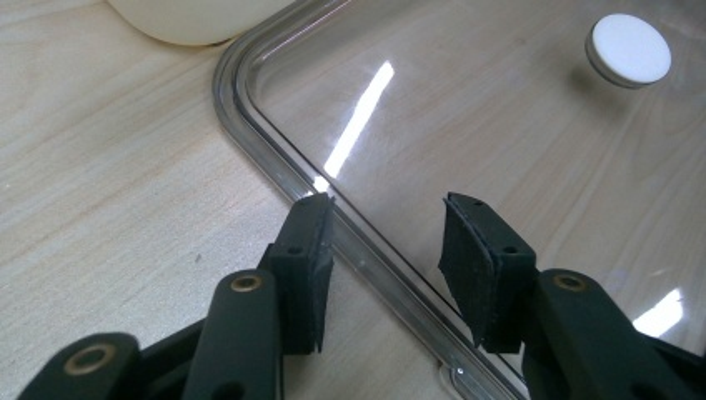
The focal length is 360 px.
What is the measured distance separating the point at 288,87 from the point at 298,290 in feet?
0.29

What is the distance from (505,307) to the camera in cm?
7.1

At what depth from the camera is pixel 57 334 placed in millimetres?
90

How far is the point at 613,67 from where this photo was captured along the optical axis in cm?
15.5

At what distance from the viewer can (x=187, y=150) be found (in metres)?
0.12

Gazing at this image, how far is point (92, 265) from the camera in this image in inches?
3.85

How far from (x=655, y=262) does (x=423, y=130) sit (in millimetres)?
106

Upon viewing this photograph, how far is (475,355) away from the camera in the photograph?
0.10m

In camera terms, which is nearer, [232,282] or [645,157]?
[232,282]

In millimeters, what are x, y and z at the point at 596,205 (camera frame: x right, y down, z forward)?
(100, 2, 147)

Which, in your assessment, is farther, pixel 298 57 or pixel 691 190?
pixel 691 190

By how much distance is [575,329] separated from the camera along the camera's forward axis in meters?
0.06

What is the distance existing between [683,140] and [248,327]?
221 mm

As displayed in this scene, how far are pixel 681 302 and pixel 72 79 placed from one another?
23.2 centimetres

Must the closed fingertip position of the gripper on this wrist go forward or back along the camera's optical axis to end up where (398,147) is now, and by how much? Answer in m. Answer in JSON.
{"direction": "forward", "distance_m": 0.022}

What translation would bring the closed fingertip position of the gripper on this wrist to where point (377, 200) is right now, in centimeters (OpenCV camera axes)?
(-0.1, -0.7, 1.1)

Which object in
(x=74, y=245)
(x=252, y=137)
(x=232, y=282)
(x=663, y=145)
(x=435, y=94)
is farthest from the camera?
(x=663, y=145)

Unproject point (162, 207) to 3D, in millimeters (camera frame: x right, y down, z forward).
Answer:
(-57, 2, 108)

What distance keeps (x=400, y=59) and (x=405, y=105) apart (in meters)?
0.03

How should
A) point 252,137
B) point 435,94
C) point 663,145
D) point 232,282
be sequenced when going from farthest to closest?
1. point 663,145
2. point 435,94
3. point 252,137
4. point 232,282

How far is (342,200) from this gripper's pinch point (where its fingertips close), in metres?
0.02

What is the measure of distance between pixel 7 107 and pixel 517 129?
18.1cm

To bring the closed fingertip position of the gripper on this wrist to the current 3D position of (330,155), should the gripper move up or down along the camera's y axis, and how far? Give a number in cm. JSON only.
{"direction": "up", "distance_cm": 2.3}

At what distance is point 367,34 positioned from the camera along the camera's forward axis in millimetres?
156

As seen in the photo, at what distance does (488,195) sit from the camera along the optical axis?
0.14 meters

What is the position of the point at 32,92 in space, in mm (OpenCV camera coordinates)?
(-101, -34, 113)

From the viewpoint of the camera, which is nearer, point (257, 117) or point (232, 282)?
point (232, 282)
